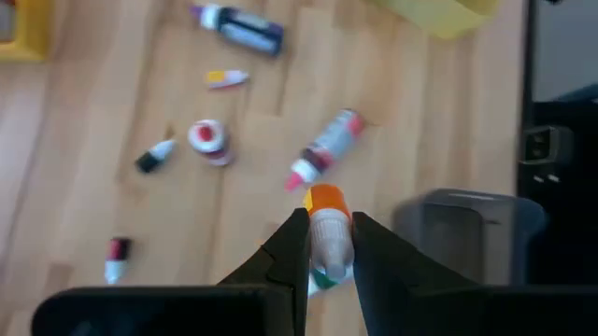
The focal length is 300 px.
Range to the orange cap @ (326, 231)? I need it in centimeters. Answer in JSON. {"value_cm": 10.0}
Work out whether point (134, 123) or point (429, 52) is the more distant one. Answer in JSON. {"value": "point (429, 52)"}
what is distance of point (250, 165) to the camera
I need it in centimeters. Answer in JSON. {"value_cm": 36.5}
